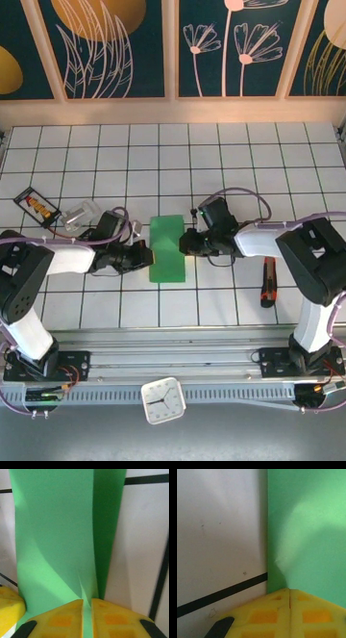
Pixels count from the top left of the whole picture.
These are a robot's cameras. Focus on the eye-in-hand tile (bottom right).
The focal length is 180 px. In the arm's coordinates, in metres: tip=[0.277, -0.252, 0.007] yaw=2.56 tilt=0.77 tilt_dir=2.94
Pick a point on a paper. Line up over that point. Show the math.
Paper: at (322, 514)
Going straight down, the gripper lands at: (287, 598)
Gap right in the picture ≈ 0.026 m
Gap up in the picture ≈ 0.043 m
Picture right, in the arm's axes = (cos(yaw), sin(yaw)) = (cos(2.56), sin(2.56)) = (-0.836, 0.549)
Picture up, in the arm's axes = (-sin(yaw), cos(yaw)) = (-0.549, -0.836)
Move = gap right * picture right + gap up * picture up = 0.026 * (-0.836, 0.549) + 0.043 * (-0.549, -0.836) = (-0.045, -0.022) m
Target = tip + move = (0.277, -0.252) + (-0.045, -0.022) = (0.232, -0.274) m
Length of the move = sqrt((-0.045)^2 + (-0.022)^2) = 0.050 m
Lined up to begin with (within 0.02 m)? 0.050 >= 0.02, so no
